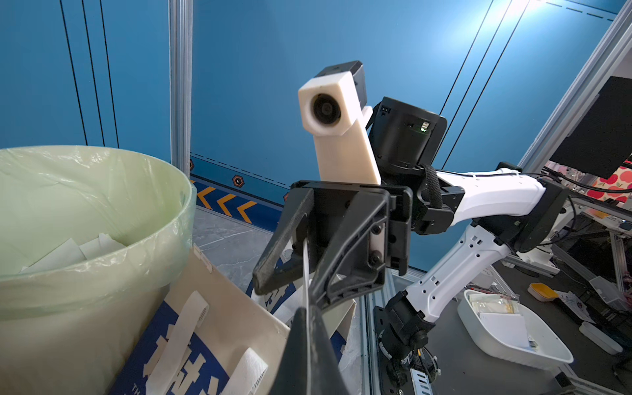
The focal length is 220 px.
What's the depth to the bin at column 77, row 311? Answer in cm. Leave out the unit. 20.1
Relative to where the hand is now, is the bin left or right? left
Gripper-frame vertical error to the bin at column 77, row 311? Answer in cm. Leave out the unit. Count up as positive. -9.2
